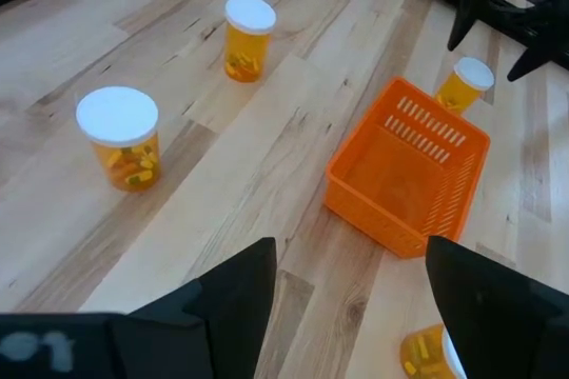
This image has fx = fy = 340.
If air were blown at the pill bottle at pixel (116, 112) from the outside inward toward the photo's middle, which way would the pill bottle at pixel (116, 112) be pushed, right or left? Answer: Right
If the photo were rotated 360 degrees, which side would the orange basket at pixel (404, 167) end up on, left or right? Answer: Right
